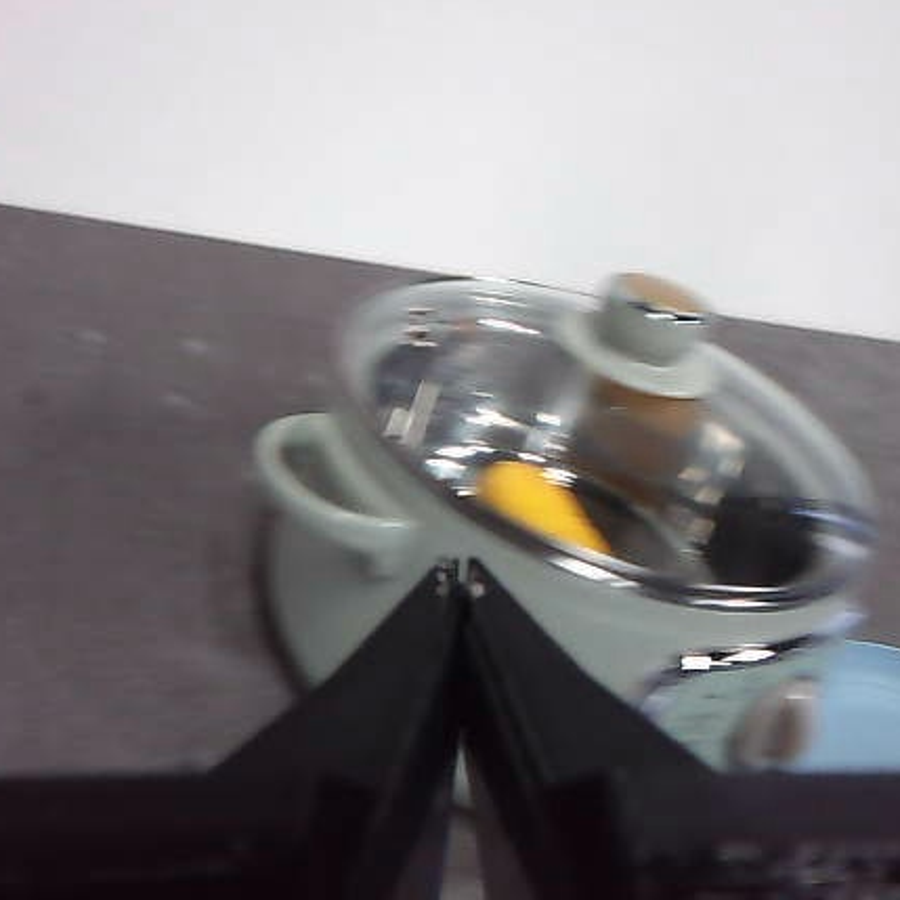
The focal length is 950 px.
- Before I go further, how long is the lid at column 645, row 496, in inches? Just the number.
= 9
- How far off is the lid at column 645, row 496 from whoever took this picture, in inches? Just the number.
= 19
